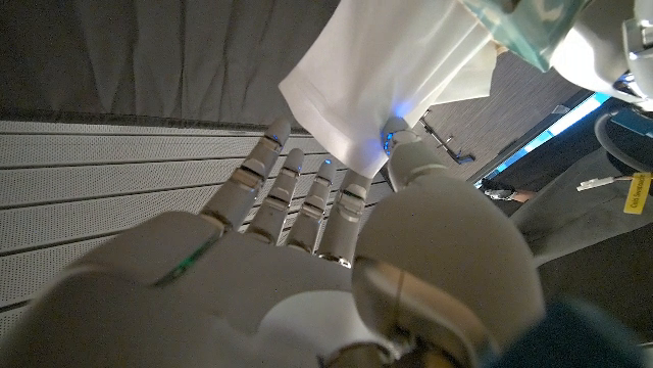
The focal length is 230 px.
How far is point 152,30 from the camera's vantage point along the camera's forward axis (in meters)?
0.477

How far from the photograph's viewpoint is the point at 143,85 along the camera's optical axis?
544mm

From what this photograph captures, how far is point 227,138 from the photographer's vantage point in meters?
1.699

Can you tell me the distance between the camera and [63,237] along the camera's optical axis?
976 mm

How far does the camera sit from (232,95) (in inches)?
26.42

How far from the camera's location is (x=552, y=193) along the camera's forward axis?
1.005 m

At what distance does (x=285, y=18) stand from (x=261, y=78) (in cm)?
15.9

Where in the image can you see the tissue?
[378, 73]

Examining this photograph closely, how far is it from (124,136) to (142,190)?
38.0 cm

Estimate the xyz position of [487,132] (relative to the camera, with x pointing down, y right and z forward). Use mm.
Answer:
(-383, 1091, 1588)

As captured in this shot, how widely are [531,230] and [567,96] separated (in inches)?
30.61

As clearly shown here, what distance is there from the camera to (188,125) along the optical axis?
0.674 meters

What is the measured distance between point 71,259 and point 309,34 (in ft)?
4.116

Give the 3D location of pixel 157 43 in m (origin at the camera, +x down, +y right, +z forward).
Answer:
(-0.298, -0.375, 0.496)

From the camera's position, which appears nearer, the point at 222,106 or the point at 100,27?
the point at 100,27

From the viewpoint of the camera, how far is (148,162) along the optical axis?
52.25 inches

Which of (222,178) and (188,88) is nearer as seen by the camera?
(188,88)

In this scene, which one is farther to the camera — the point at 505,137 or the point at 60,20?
the point at 505,137
